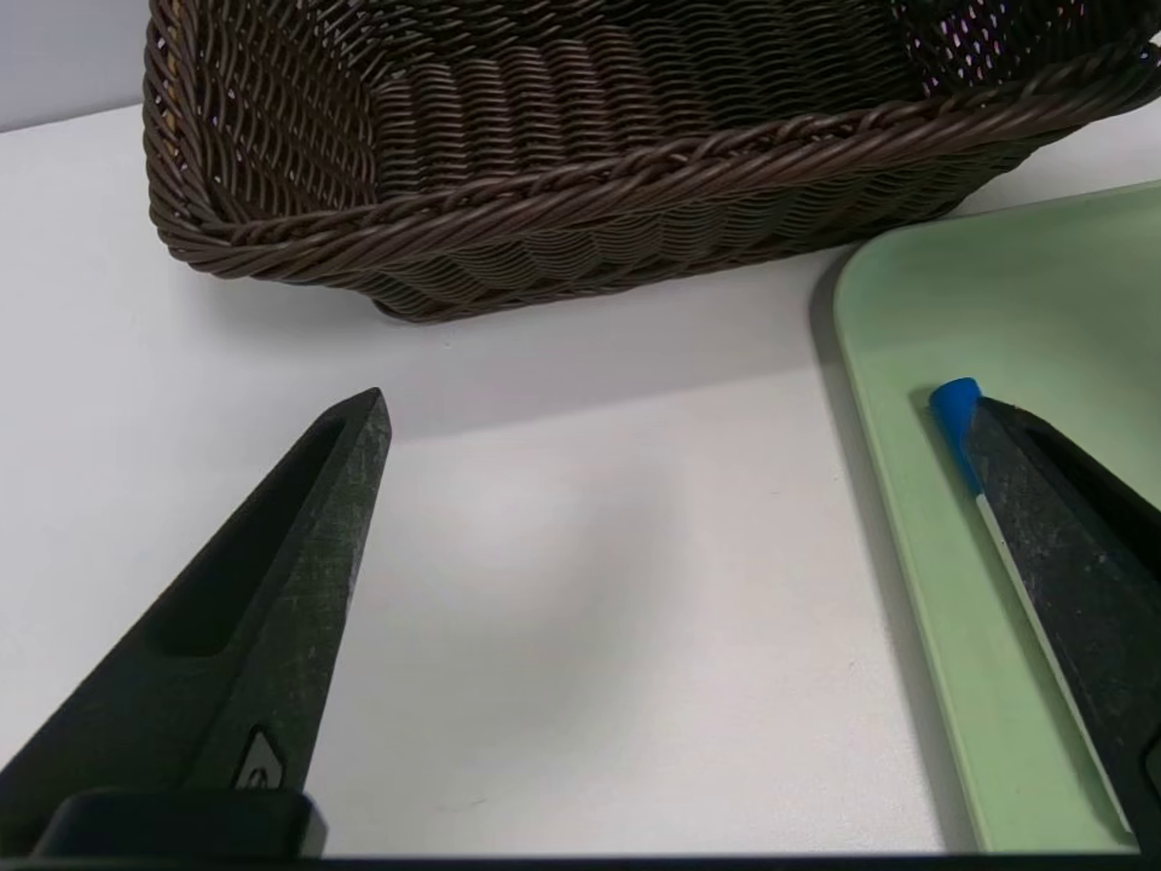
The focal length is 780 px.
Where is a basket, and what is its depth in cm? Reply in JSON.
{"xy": [569, 184], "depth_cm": 20.9}
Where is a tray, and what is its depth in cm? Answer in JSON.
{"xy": [1114, 304], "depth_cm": 27.8}
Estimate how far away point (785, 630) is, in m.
0.251
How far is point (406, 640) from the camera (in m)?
0.267
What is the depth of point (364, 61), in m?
0.342
